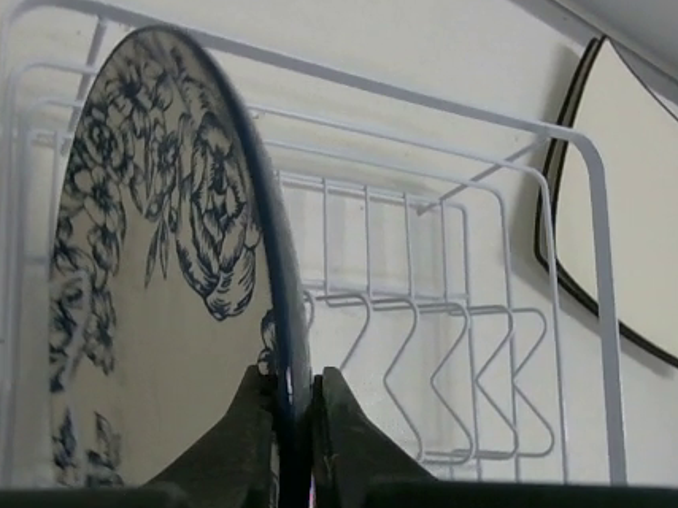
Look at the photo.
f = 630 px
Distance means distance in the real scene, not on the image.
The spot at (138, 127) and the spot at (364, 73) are twenty-six centimetres apart.
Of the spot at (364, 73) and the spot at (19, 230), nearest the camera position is the spot at (19, 230).
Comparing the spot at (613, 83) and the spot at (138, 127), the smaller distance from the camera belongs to the spot at (138, 127).
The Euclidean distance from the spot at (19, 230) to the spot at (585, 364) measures forty-one centimetres.
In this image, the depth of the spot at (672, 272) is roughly fifty-five centimetres.
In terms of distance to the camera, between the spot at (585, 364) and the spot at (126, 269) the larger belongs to the spot at (585, 364).
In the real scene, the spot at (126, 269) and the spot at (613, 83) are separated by forty-six centimetres, point to point.
